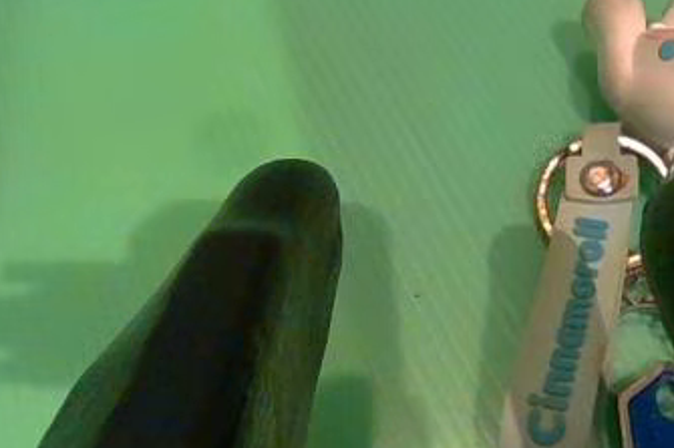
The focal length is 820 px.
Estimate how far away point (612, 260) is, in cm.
14.1
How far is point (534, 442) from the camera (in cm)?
12.9
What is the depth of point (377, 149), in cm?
17.0
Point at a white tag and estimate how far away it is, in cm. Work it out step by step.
Location: (546, 434)
Endpoints: (535, 297), (619, 311)
Size in the image = √((619 - 535)² + (311 - 297)²) = 85 px
Physical size ≈ 1.4 cm
Depth = focal length · physical size / size in the image = 820 · 1.4 / 85 = 13.5 cm
